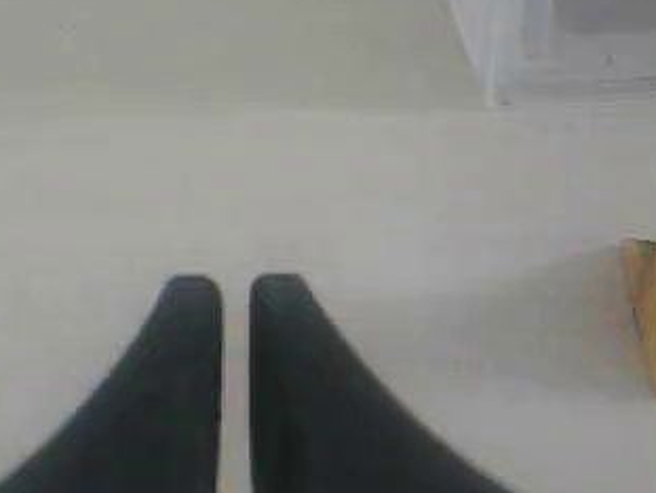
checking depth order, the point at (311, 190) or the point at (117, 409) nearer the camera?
The point at (117, 409).
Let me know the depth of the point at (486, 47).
46.6cm.
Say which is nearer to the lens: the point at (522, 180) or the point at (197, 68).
The point at (522, 180).
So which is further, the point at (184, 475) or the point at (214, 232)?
The point at (214, 232).
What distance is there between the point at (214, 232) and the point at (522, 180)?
12.9cm.
